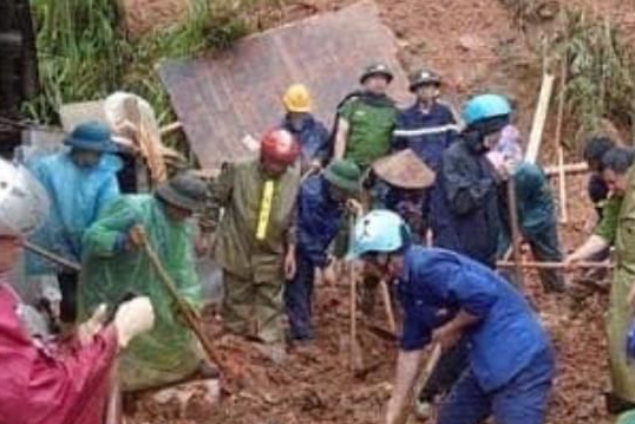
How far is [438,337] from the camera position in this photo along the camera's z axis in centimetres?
543

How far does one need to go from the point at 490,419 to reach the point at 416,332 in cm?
132

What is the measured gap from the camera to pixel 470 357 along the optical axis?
5.38 meters

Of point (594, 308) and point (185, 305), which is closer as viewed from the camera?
point (185, 305)

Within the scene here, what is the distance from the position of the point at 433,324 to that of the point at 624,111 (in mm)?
6676

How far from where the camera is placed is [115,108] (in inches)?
406

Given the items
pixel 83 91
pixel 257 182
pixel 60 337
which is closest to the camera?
pixel 60 337

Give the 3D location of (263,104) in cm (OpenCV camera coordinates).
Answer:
(-50, -100, 1174)

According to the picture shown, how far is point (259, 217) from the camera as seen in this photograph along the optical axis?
8307 millimetres

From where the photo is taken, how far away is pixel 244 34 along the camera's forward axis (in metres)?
12.1

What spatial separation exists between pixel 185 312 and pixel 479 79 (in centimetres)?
592

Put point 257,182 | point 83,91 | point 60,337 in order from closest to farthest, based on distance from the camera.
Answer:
1. point 60,337
2. point 257,182
3. point 83,91

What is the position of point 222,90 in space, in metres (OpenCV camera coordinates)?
(-0.88, -1.14, 11.82)

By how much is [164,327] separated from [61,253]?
80 cm

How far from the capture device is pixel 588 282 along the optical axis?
902cm

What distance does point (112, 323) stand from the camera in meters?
3.92

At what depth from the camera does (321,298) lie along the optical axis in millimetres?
9570

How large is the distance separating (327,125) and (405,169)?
9.08ft

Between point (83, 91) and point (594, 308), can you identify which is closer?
point (594, 308)

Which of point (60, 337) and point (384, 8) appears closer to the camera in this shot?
point (60, 337)

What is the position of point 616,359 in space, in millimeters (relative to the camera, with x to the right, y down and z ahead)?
(1551, 766, 6322)

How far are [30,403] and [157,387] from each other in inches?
154

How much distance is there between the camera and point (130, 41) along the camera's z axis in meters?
12.6
